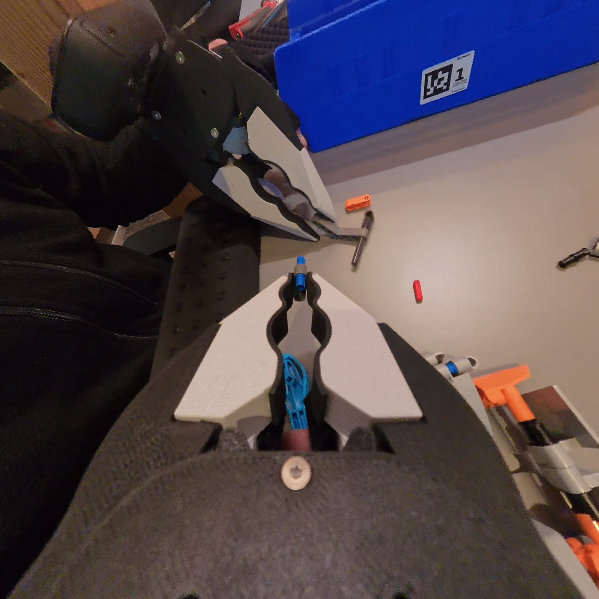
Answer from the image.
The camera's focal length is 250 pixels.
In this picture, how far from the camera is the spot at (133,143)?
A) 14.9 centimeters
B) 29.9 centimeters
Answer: B
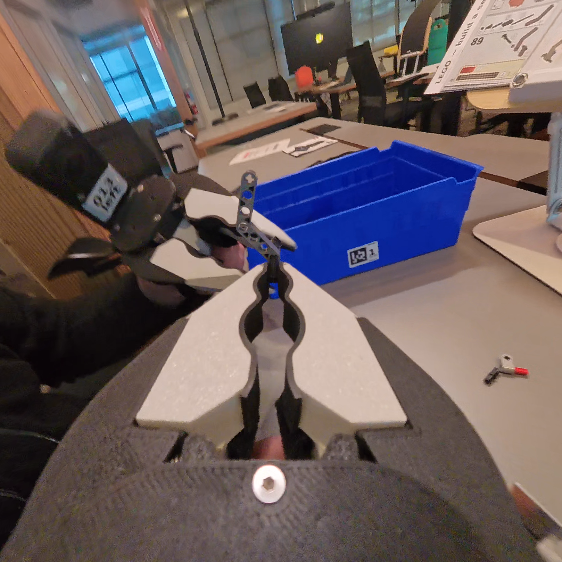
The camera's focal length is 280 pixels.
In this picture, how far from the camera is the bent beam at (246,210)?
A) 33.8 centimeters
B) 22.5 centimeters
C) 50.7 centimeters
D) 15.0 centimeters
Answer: D
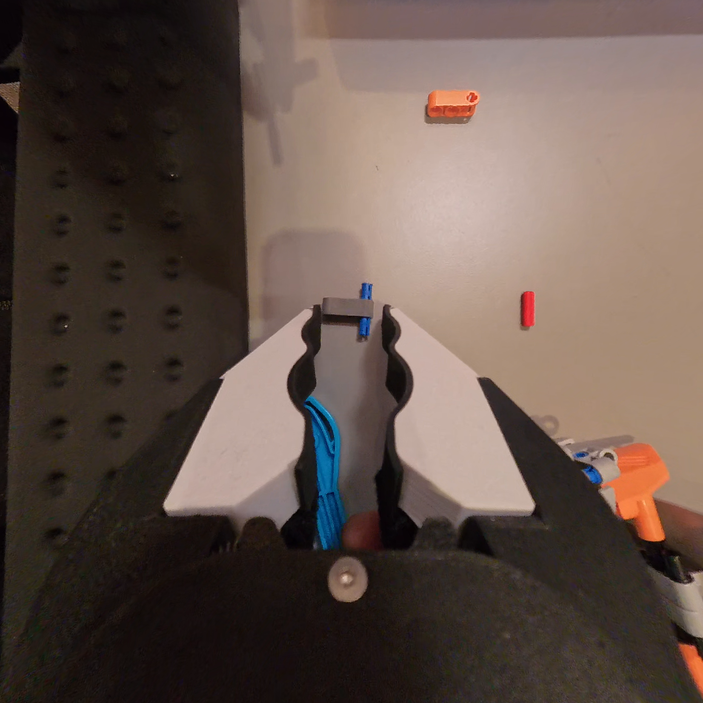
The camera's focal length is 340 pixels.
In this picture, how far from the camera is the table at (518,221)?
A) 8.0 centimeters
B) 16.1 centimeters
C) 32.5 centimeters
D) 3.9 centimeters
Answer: B
